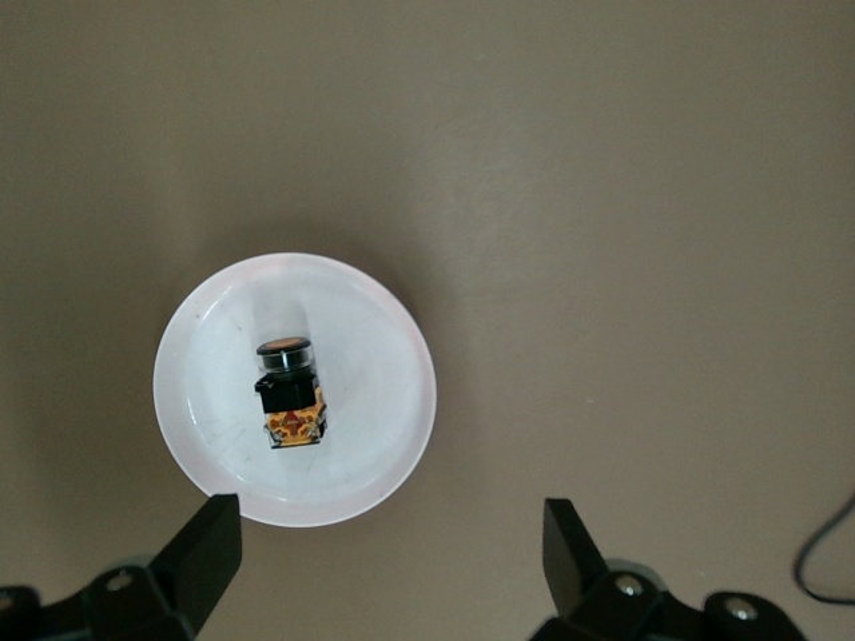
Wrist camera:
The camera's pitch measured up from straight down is 7°.
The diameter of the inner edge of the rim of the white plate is 17.6 centimetres.
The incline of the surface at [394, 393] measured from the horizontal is 7°.
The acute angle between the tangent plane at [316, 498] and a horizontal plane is 21°.
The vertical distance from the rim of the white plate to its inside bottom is 1.3 centimetres.
